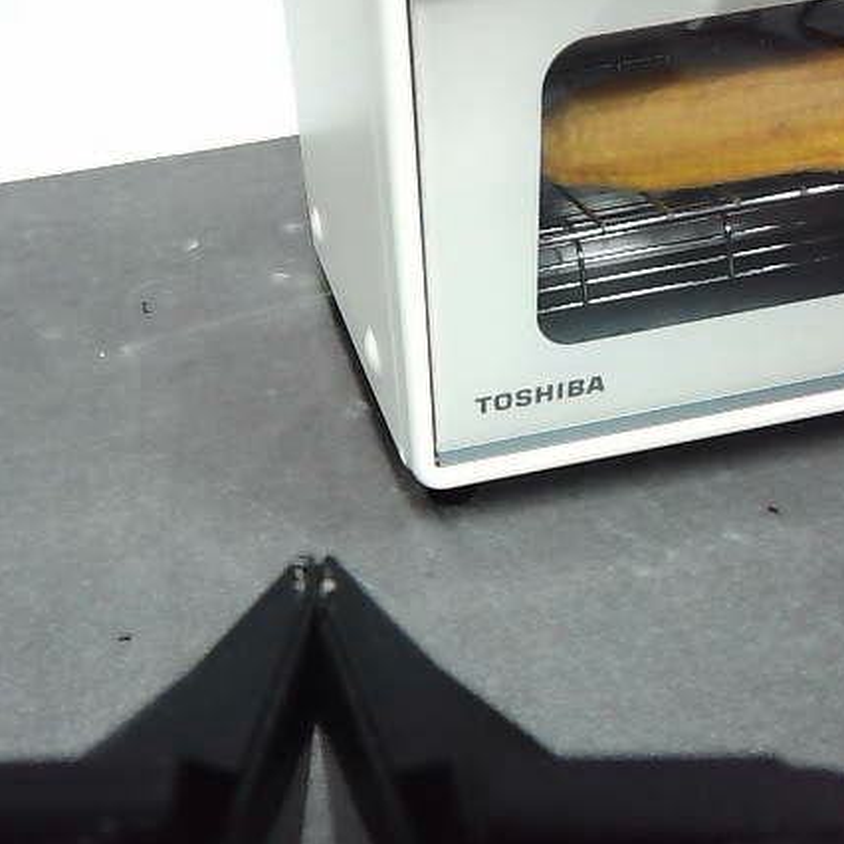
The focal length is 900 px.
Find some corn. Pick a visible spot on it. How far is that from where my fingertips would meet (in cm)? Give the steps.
Where the fingertips would meet: pixel (321, 621), depth ≈ 12.3 cm
Corn: pixel (843, 107), depth ≈ 25.5 cm
Ahead = object depth - fingertip depth = 25.5 - 12.3 = 13.2 cm
Right of the fingertips ≈ 14.8 cm
Down from the fingertips ≈ -11.4 cm
Distance = √(ahead² + right² + down²) = √(13.2² + 14.8² + (-11.4)²) = 22.9 cm
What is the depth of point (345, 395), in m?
0.39
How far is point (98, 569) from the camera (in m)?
0.31
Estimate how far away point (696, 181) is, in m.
0.26
